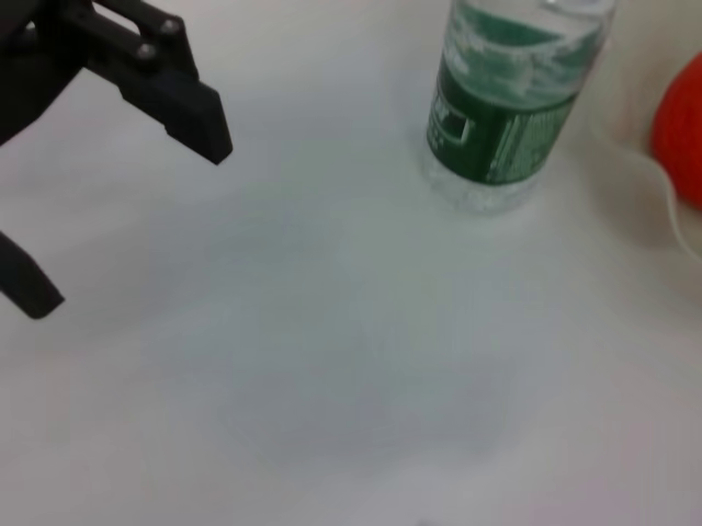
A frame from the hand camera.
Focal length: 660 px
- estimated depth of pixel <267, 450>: 27 centimetres.
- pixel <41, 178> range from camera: 33 centimetres.
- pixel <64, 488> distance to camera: 27 centimetres.
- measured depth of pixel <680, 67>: 35 centimetres.
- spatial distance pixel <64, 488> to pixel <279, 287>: 12 centimetres.
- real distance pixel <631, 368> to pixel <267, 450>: 16 centimetres.
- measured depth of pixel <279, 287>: 31 centimetres.
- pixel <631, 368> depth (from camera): 30 centimetres.
